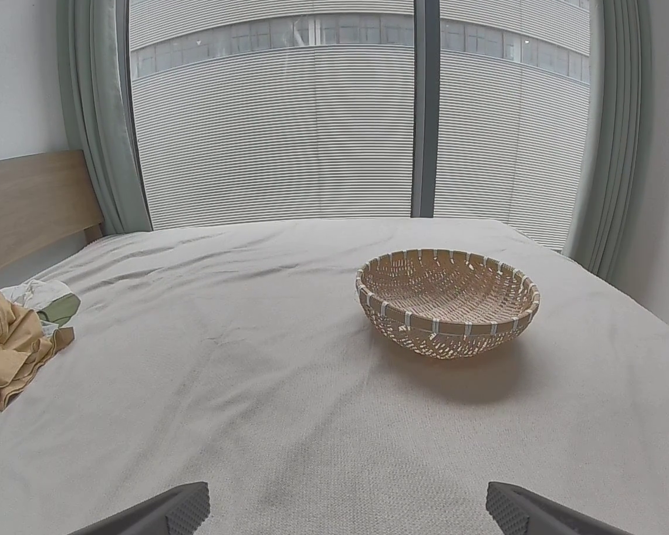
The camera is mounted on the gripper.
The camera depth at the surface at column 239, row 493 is 207mm.
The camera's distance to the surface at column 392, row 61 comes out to 1320mm.
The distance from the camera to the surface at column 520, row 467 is 207mm.
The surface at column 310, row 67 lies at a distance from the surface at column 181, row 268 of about 1120mm.
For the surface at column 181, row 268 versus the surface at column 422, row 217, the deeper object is the surface at column 422, row 217.
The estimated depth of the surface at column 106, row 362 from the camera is 405mm.
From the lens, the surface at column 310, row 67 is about 1335mm away.
